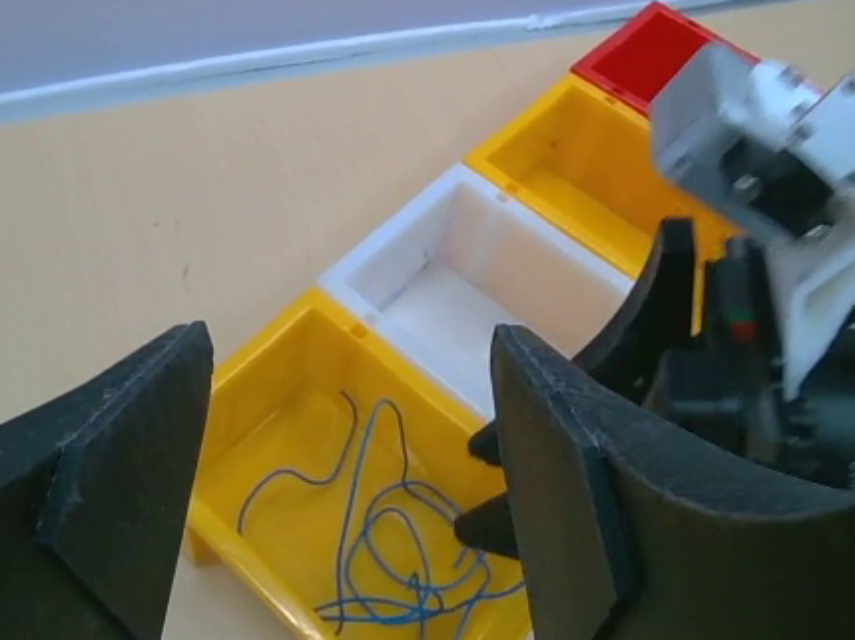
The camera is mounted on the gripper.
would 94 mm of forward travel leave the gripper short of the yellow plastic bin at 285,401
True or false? True
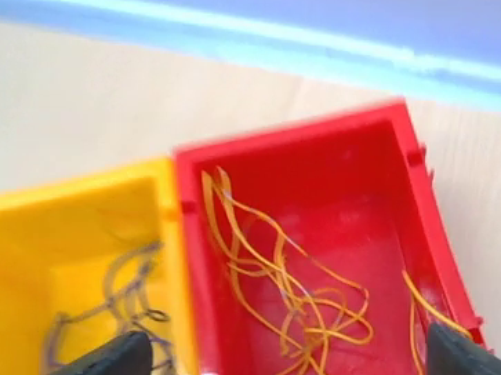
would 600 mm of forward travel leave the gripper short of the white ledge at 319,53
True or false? False
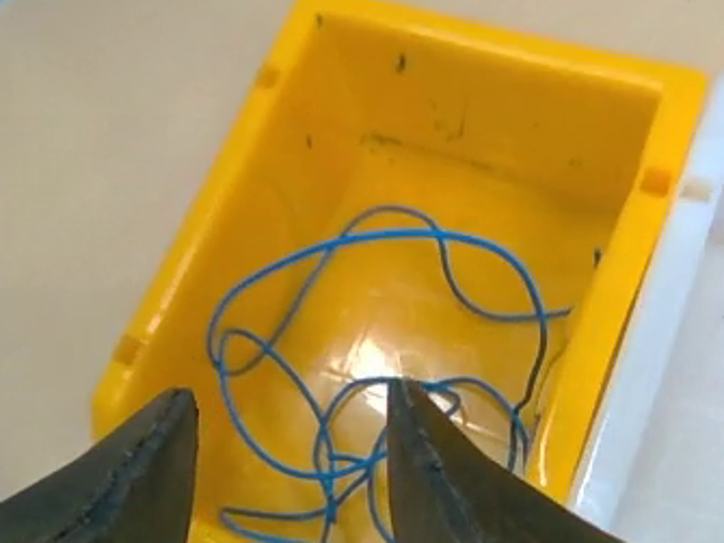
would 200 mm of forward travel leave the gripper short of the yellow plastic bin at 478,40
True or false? False
